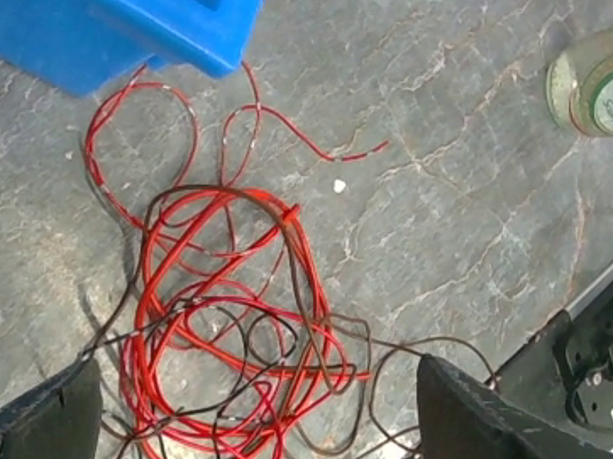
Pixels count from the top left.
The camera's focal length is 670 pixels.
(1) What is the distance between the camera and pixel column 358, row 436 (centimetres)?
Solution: roughly 34.0 cm
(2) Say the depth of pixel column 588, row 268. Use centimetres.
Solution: roughly 46.4 cm
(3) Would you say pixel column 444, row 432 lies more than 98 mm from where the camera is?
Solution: yep
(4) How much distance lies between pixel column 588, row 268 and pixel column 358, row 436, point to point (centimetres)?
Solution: roughly 22.2 cm
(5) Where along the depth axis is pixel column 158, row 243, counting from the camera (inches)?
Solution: roughly 10.6 in
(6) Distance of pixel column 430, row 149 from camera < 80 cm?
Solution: yep
